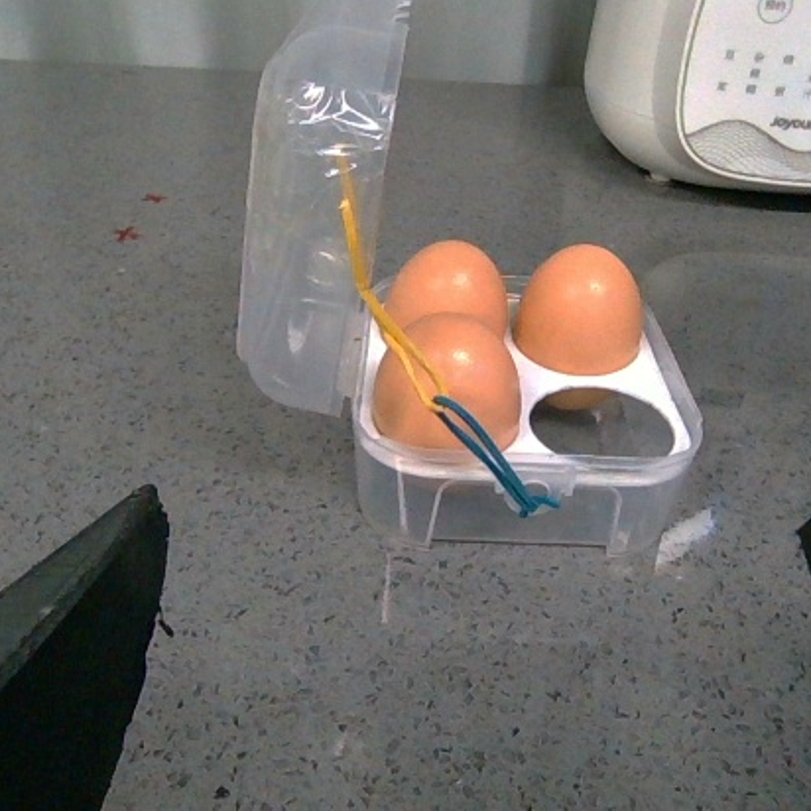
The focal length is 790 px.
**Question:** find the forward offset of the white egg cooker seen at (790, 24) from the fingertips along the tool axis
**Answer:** 35.7 cm

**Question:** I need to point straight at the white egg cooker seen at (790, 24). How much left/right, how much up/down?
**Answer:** right by 18.6 cm / up by 1.4 cm

